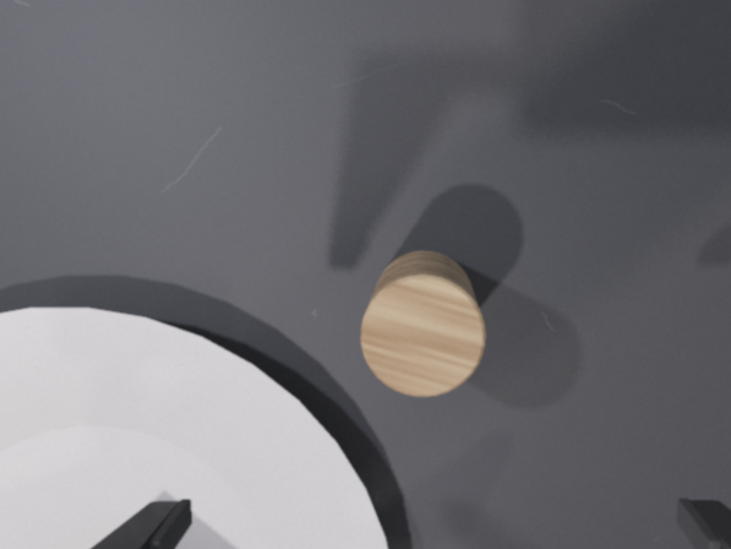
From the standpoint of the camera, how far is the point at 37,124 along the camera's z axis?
0.858ft

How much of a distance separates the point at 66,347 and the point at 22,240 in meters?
0.044

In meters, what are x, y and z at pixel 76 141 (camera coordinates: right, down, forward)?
(-0.102, -0.047, 0.261)

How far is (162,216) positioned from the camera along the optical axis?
0.862 ft

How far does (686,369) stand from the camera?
255 mm

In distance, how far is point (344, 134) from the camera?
0.828 ft

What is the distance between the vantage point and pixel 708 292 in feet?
0.820

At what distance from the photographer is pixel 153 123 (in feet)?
0.846

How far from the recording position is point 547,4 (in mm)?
240

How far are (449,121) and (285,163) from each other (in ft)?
0.196

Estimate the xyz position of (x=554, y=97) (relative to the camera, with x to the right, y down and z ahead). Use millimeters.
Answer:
(66, -62, 244)

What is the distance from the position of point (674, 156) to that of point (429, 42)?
0.311ft

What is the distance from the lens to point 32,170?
26.4cm

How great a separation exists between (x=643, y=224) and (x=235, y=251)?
14.7 centimetres
